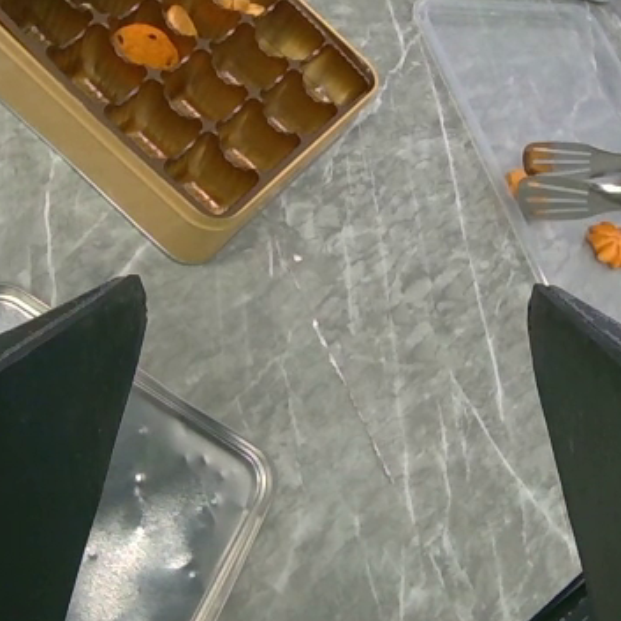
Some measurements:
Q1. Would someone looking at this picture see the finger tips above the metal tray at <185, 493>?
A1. yes

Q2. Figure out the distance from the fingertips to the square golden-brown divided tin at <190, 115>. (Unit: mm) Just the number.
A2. 302

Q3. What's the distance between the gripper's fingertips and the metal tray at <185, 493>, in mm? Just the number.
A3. 249

